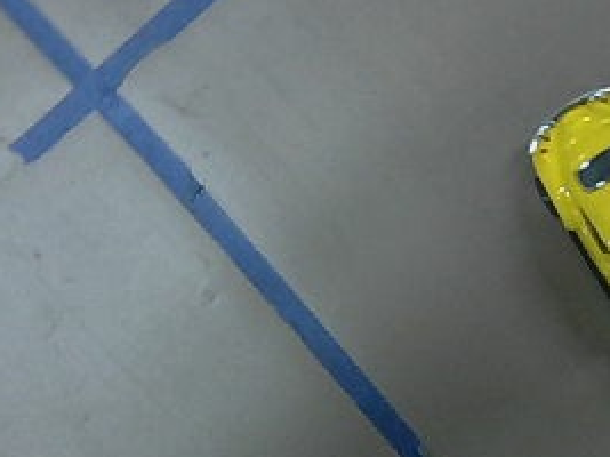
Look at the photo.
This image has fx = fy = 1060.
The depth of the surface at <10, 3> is 373 mm.
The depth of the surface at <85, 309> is 384 mm.
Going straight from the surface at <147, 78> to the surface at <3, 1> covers 53 mm.
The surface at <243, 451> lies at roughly 384 mm from the camera.
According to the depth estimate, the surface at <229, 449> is 385 mm from the camera.
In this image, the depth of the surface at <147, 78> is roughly 370 mm.
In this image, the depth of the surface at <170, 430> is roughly 386 mm.
